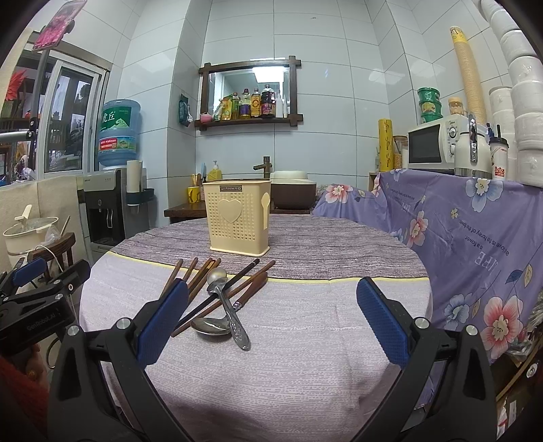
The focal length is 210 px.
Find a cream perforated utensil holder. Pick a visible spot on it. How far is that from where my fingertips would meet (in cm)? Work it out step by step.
Where the fingertips would meet: pixel (273, 276), depth ≈ 12.9 cm
Cream perforated utensil holder: pixel (238, 217), depth ≈ 42.9 cm
Ahead = object depth − fingertip depth = 42.9 − 12.9 = 30.0 cm
Right of the fingertips ≈ -7.1 cm
Down from the fingertips ≈ -4.0 cm
Total distance = √(ahead² + right² + down²) = √(30.0² + (-7.1)² + (-4.0)²) = 31.1 cm
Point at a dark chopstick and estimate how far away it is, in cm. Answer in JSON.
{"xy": [238, 275], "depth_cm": 34.5}
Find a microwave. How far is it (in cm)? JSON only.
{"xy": [431, 143], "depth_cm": 74.6}
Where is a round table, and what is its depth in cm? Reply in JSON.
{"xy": [305, 373], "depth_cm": 14.8}
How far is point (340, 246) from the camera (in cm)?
47.6
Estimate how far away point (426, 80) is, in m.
0.77
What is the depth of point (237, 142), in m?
1.41
